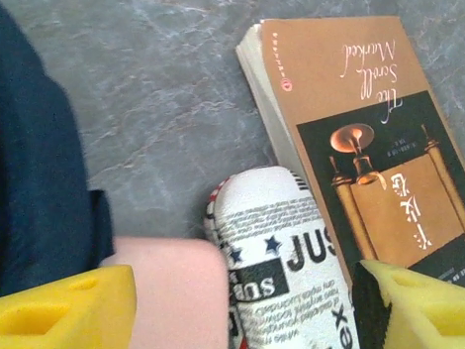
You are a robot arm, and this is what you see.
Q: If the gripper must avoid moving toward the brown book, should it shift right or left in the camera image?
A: left
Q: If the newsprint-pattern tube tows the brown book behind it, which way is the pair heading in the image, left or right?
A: left
